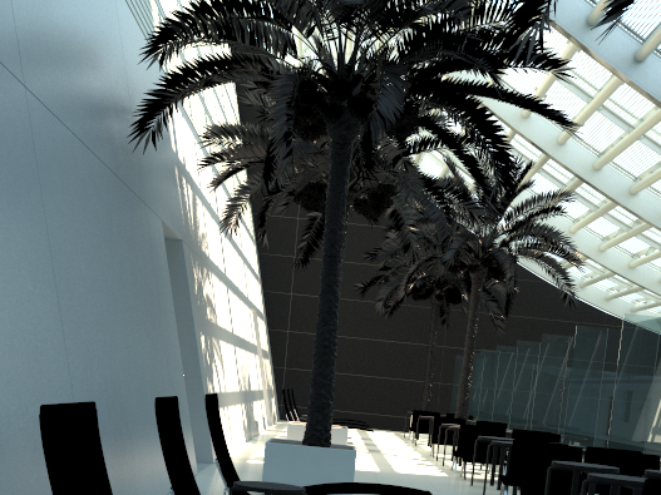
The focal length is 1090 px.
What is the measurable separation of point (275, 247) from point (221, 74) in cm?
2389

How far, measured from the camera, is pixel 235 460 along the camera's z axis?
17.1 metres

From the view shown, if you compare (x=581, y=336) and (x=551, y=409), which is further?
(x=551, y=409)

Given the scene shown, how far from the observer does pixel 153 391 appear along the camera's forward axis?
11.7 metres

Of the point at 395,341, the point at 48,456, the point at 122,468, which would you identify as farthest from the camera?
the point at 395,341

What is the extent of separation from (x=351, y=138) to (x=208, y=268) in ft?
25.0

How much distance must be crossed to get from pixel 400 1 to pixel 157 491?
19.1 feet

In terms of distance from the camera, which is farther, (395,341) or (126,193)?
(395,341)

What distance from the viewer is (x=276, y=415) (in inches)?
1383

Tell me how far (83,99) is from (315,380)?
390 cm

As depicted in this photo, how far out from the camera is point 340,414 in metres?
36.7

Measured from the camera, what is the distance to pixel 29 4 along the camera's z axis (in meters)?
8.95

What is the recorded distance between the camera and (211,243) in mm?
21009

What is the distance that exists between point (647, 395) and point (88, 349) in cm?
854

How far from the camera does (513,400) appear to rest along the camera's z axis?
75.6 feet

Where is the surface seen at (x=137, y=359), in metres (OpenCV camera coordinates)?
(-1.93, 1.09, 11.01)

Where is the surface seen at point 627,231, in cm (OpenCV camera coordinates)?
(735, -39, 2784)

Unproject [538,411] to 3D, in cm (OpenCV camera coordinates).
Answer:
(387, 298, 2020)

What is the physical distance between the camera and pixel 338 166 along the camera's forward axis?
12.7 metres

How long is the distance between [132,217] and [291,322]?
82.3ft

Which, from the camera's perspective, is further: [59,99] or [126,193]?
[126,193]

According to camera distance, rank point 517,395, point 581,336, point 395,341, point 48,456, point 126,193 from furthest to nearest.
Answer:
point 395,341
point 517,395
point 581,336
point 126,193
point 48,456

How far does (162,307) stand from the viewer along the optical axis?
1334cm
